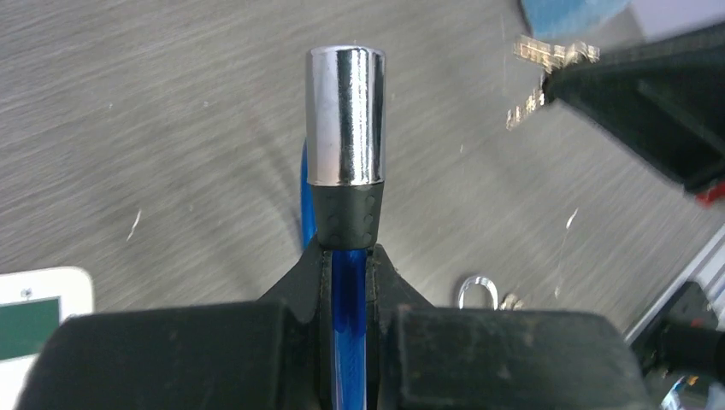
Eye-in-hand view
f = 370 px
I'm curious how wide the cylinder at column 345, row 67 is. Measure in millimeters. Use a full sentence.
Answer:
To grasp the cylinder at column 345, row 67, the gripper must open about 22 millimeters.
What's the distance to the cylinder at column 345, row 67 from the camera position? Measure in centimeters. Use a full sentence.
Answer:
The camera is separated from the cylinder at column 345, row 67 by 10.1 centimeters.
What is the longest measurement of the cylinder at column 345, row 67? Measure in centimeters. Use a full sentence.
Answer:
In the real world, the longest dimension of the cylinder at column 345, row 67 is about 3.8 centimeters.
